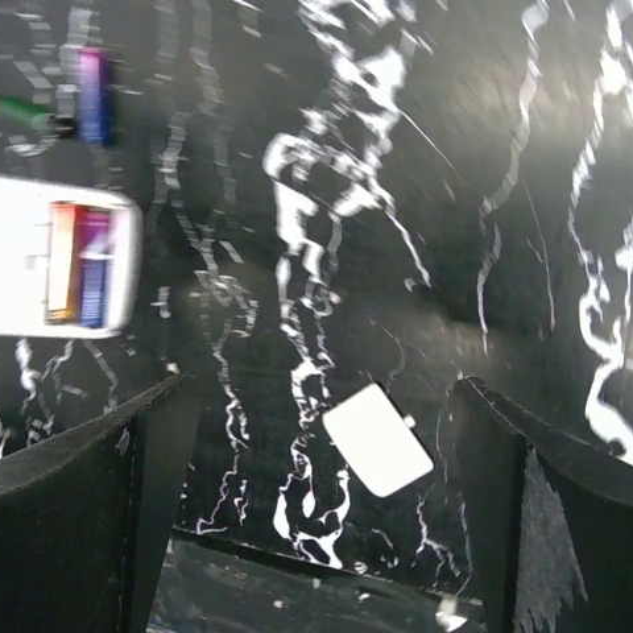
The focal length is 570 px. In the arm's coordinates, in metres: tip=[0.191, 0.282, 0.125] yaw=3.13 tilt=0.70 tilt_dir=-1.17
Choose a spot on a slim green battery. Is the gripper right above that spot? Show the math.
Slim green battery: pixel (15, 108)
Going straight down, the gripper lands at: (412, 304)
Gap right in the image ≈ -0.201 m
Gap up in the image ≈ 0.090 m
Image right, in the arm's axes = (cos(yaw), sin(yaw)) = (cos(3.13), sin(3.13)) = (-1.000, 0.012)
Image up, in the arm's axes = (-sin(yaw), cos(yaw)) = (-0.012, -1.000)
Move = gap right × image right + gap up × image up = -0.201 × (-1.000, 0.012) + 0.090 × (-0.012, -1.000) = (0.200, -0.092) m
New position = tip + move = (0.191, 0.282) + (0.200, -0.092) = (0.391, 0.190) m
Distance to move = √(0.200² + (-0.092)²) = 0.220 m
Lined up (within 0.02 m)? 0.220 ≥ 0.02, so no
